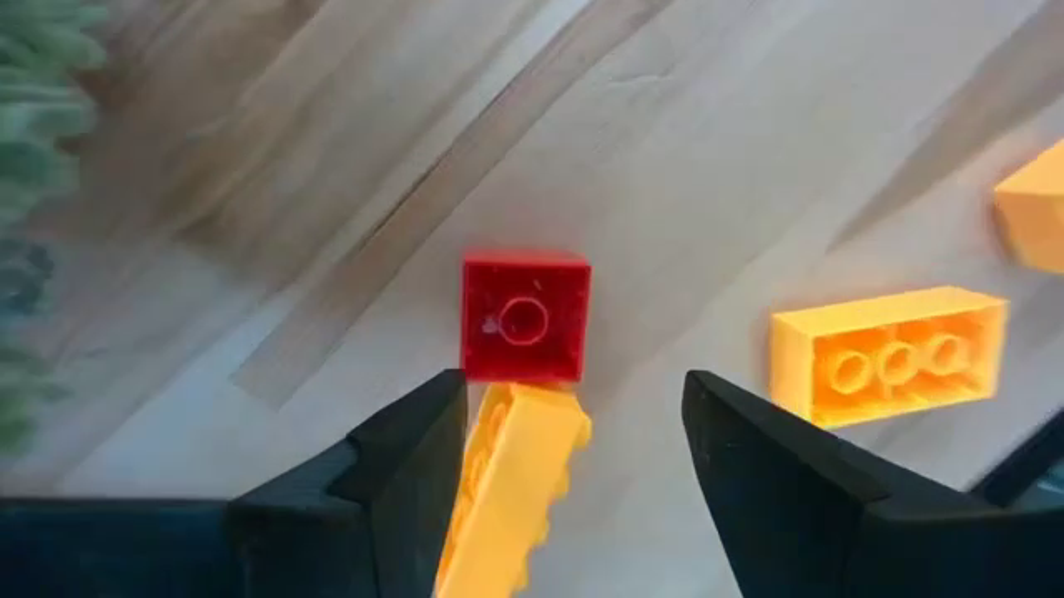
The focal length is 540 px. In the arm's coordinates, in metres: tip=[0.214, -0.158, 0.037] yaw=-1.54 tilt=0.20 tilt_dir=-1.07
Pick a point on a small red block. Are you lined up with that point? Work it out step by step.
Small red block: at (526, 288)
Where the gripper would land: (553, 345)
Gap right in the picture ≈ -0.007 m
Gap up in the picture ≈ 0.015 m
Picture right, in the arm's axes = (cos(yaw), sin(yaw)) = (cos(-1.54), sin(-1.54)) = (0.031, -1.000)
Picture up, in the arm's axes = (-sin(yaw), cos(yaw)) = (1.000, 0.031)
Move = gap right × picture right + gap up × picture up = -0.007 × (0.031, -1.000) + 0.015 × (1.000, 0.031) = (0.015, 0.007) m
Goal = tip + move = (0.214, -0.158) + (0.015, 0.007) = (0.229, -0.151) m
Length of the move = √(0.015² + 0.007²) = 0.017 m
Lined up (within 0.02 m)? 0.017 < 0.02, so yes
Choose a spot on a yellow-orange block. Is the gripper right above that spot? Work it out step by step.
Yellow-orange block: at (881, 357)
Where the gripper would land: (553, 345)
Gap right in the picture ≈ 0.099 m
Gap up in the picture ≈ -0.009 m
Picture right, in the arm's axes = (cos(yaw), sin(yaw)) = (cos(-1.54), sin(-1.54)) = (0.031, -1.000)
Picture up, in the arm's axes = (-sin(yaw), cos(yaw)) = (1.000, 0.031)
Move = gap right × picture right + gap up × picture up = 0.099 × (0.031, -1.000) + (-0.009) × (1.000, 0.031) = (-0.006, -0.099) m
Goal = tip + move = (0.214, -0.158) + (-0.006, -0.099) = (0.208, -0.257) m
Length of the move = √((-0.006)² + (-0.099)²) = 0.099 m
Lined up (within 0.02 m)? 0.099 ≥ 0.02, so no
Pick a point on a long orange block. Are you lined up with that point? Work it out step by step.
Long orange block: at (1028, 193)
Where the gripper would land: (553, 345)
Gap right in the picture ≈ 0.146 m
Gap up in the picture ≈ 0.038 m
Picture right, in the arm's axes = (cos(yaw), sin(yaw)) = (cos(-1.54), sin(-1.54)) = (0.031, -1.000)
Picture up, in the arm's axes = (-sin(yaw), cos(yaw)) = (1.000, 0.031)
Move = gap right × picture right + gap up × picture up = 0.146 × (0.031, -1.000) + 0.038 × (1.000, 0.031) = (0.043, -0.145) m
Goal = tip + move = (0.214, -0.158) + (0.043, -0.145) = (0.257, -0.303) m
Length of the move = √(0.043² + (-0.145)²) = 0.151 m
Lined up (within 0.02 m)? 0.151 ≥ 0.02, so no
